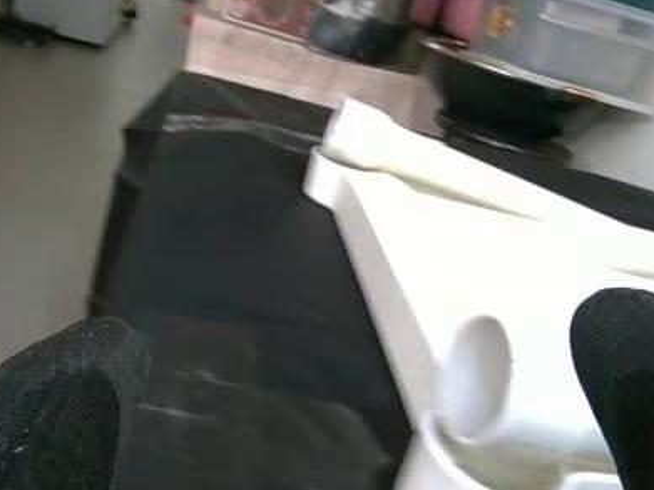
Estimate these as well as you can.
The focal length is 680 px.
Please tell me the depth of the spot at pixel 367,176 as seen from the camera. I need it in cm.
Somewhere near 51.3 cm.

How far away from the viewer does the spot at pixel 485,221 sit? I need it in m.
About 0.504 m.

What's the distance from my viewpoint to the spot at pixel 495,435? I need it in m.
0.231 m, roughly.

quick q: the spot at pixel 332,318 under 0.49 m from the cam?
yes

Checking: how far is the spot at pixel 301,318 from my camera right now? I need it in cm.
35.8 cm from the camera.

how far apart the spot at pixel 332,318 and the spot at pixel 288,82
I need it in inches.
Best guess: 38.4 in.

